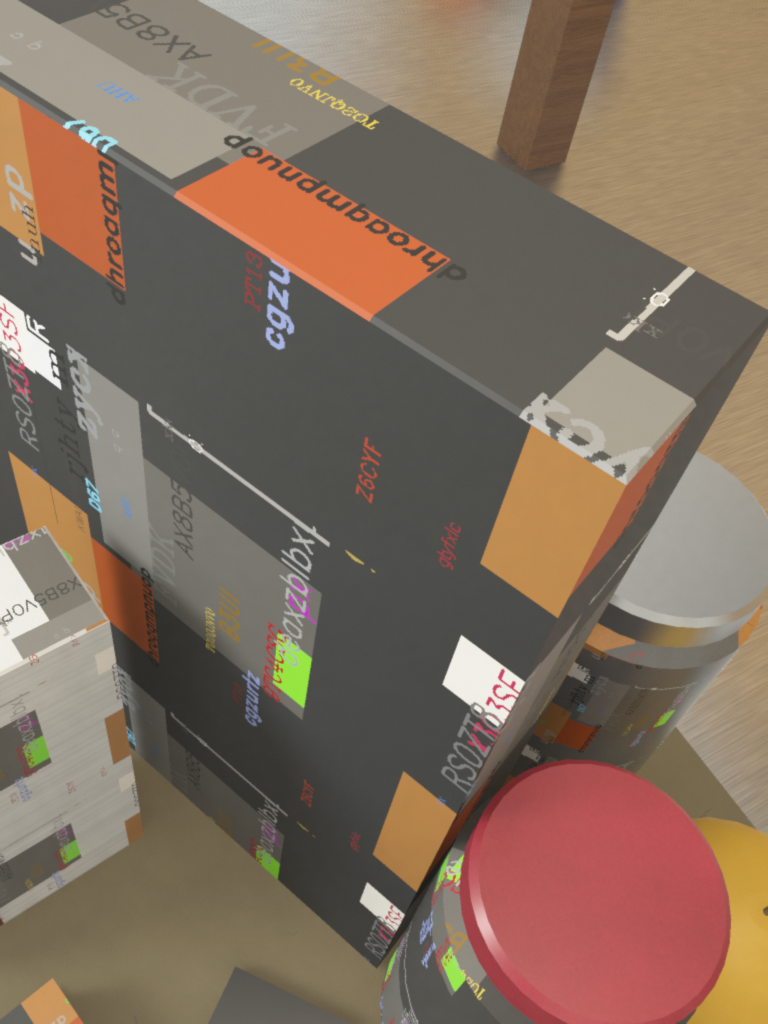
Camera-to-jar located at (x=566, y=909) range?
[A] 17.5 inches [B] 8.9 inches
B
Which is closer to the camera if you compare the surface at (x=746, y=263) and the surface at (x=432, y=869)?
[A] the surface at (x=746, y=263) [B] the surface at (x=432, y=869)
B
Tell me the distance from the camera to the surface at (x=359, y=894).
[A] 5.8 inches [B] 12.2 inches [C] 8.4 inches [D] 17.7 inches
B
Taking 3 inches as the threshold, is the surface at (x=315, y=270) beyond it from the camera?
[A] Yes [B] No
A
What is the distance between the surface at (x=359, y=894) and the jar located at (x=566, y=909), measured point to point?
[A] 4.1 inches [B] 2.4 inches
A
